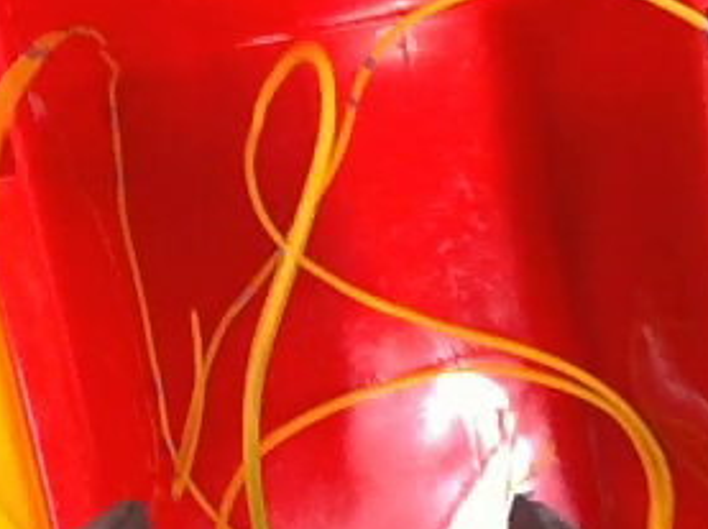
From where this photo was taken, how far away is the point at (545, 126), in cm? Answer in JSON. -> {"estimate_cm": 21.9}
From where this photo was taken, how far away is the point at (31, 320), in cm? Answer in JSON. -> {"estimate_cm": 14.7}
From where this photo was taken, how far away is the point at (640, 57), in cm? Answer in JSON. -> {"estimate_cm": 17.2}
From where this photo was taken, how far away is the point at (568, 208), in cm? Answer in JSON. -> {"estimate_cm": 21.5}
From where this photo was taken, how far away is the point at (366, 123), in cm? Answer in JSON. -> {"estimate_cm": 22.6}
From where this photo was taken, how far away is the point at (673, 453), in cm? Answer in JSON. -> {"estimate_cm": 18.7}
